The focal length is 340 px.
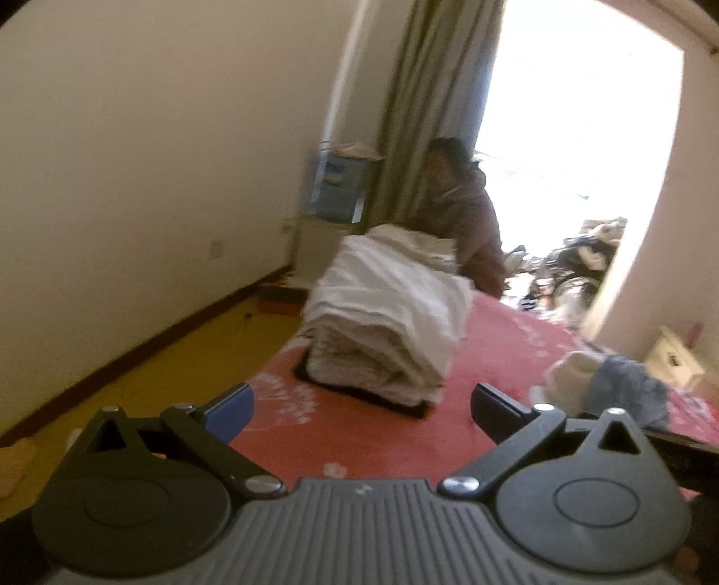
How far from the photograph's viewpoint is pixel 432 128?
155.5cm

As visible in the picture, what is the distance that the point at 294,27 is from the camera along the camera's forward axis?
40.41 inches

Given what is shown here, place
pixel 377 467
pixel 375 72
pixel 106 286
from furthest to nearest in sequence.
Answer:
pixel 375 72 > pixel 106 286 > pixel 377 467

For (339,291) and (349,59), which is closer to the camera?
(339,291)

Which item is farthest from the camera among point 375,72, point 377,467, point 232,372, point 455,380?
point 375,72

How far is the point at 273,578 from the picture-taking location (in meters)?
0.035

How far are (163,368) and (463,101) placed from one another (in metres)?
1.878

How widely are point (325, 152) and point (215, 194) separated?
0.771 metres

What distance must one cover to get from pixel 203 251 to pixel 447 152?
104.2cm

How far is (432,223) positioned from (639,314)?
1.406 meters

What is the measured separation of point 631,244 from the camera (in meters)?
1.424

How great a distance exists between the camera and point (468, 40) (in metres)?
1.325

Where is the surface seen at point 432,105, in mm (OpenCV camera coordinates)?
(386, -1028, 1495)

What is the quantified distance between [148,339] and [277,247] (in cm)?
82.3

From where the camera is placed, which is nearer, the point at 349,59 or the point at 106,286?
the point at 106,286

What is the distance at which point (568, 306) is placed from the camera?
1.950 meters

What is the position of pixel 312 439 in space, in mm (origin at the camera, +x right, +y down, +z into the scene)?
(-56, 166, 375)

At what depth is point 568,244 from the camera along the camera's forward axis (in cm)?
200.1

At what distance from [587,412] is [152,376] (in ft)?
4.309

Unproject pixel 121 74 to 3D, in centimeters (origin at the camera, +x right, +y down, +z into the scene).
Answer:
(-64.2, -61.5, 55.5)

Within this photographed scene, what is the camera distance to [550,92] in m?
2.131

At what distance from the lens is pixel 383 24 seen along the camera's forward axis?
145.6 centimetres

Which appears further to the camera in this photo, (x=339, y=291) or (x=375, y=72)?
(x=375, y=72)
